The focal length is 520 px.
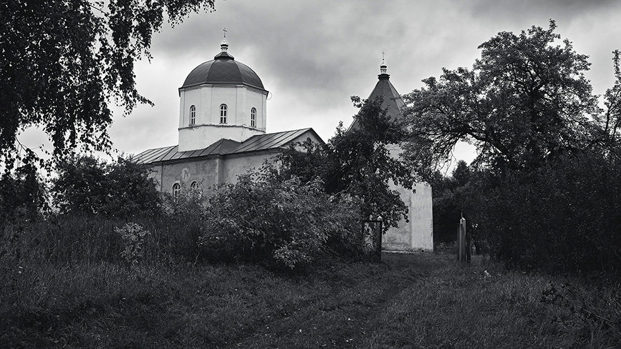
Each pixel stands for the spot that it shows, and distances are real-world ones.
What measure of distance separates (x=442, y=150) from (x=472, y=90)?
309 cm

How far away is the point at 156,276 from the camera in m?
8.84

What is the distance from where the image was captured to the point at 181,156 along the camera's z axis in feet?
128

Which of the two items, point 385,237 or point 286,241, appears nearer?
point 286,241

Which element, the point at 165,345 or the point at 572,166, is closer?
the point at 165,345

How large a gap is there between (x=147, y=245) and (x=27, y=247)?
2.29 metres

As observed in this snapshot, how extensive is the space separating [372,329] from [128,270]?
14.0ft

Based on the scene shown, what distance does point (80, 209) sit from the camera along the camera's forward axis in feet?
74.9

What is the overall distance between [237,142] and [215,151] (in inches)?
85.5

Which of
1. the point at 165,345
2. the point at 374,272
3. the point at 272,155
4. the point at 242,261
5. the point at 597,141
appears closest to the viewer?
the point at 165,345

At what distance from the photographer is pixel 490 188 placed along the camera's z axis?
676 inches

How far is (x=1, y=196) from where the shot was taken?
7.67 metres

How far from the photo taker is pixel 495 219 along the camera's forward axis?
1356 cm

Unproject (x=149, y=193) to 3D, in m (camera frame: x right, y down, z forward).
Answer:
(-8.01, 0.94, 26.11)

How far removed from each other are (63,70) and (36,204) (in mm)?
2048

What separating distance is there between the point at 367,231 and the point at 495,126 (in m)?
7.15

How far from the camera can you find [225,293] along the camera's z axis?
907 cm

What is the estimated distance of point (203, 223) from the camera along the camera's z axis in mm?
12102

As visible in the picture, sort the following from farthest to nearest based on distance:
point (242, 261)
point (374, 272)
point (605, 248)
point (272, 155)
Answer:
point (272, 155), point (374, 272), point (242, 261), point (605, 248)

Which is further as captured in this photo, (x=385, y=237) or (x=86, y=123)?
(x=385, y=237)

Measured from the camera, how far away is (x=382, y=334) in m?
7.21

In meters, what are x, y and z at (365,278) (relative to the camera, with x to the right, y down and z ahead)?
(1.44, 2.72, 13.77)

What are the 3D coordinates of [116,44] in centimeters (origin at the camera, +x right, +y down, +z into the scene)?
(-312, -209, 843)
